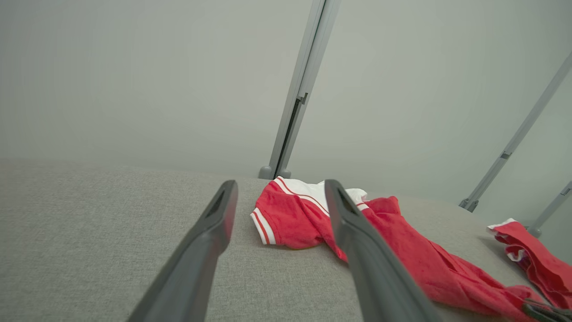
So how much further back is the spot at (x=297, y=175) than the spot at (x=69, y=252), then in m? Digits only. 0.597
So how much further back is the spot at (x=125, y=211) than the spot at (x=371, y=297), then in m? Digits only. 0.190
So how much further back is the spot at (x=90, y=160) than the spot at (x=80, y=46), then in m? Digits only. 0.131
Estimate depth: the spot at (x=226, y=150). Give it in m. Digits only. 0.683
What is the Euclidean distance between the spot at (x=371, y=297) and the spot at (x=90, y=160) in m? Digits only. 0.803
